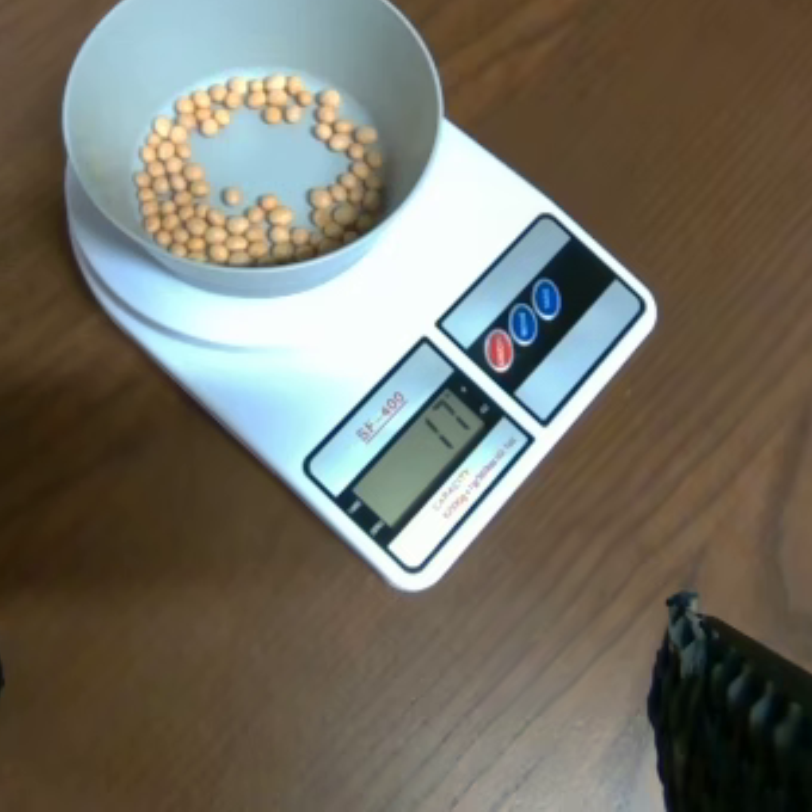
### Distance from the end of the fingers to the bowl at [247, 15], please.
About 0.248 meters.

### Give the along-axis distance from the fingertip plane to the display at [438, 438].
About 0.172 meters.

### Where does the display at [438, 438] sit laterally compared with the fingertips?
0.039 meters to the right.

### How far am I from the scale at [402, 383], measured at the fingertips?
About 0.192 meters.

